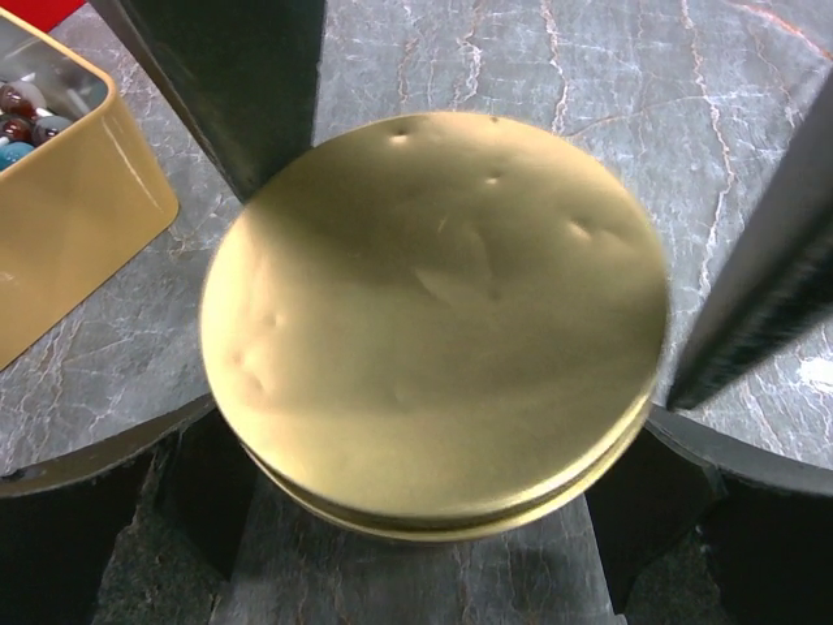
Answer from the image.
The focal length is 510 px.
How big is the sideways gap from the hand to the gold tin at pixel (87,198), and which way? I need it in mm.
For the fingers to line up with the gold tin at pixel (87,198), the hand should shift 95 mm left.
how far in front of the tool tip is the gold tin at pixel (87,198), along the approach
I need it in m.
The fingertips would come level with the gold tin at pixel (87,198) after a forward move of 0.038 m.
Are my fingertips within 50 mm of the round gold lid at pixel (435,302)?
No.
